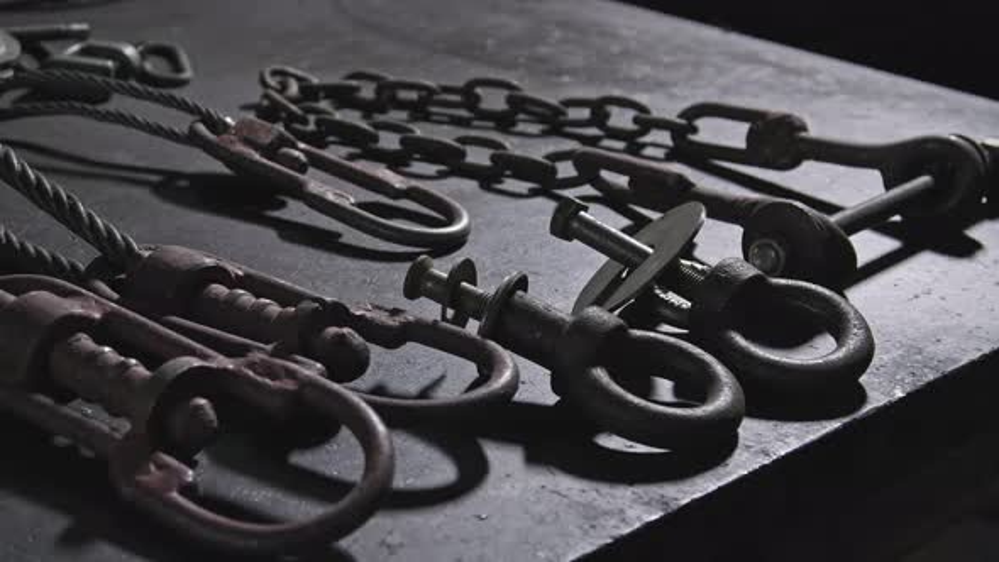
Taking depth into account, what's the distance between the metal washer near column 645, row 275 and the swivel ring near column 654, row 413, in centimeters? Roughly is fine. The distance is about 14 cm.
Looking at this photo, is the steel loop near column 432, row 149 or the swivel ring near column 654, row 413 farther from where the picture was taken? Looks like the steel loop.
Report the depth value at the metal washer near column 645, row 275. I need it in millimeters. It's about 854 mm away.
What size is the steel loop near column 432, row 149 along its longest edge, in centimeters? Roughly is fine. 5 cm, roughly.
